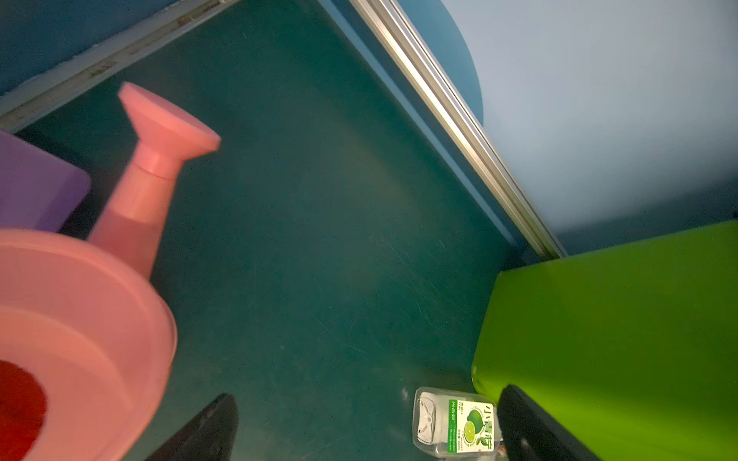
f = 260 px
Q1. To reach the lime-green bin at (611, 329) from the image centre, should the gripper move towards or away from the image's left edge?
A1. Away from

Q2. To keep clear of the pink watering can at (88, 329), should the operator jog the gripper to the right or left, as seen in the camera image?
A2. Right

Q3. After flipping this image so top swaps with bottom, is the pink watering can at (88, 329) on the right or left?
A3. Left

